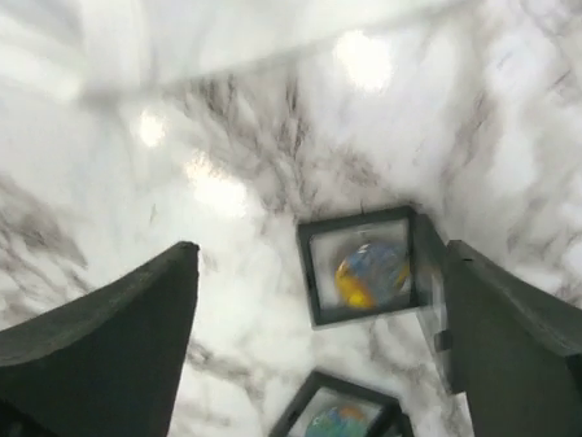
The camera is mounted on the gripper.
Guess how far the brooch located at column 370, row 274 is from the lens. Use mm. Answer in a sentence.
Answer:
The distance from the camera to the brooch located at column 370, row 274 is 307 mm.
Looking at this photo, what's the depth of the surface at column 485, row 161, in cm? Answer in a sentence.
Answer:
The surface at column 485, row 161 lies at roughly 28.7 cm from the camera.
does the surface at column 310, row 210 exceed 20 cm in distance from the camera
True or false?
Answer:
True
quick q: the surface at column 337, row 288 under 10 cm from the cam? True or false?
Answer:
False
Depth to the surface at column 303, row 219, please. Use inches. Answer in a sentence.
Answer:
From the viewpoint of this photo, the surface at column 303, row 219 is 11.8 in away.
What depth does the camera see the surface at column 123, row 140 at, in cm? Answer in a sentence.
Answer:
In camera coordinates, the surface at column 123, row 140 has a depth of 27.4 cm.
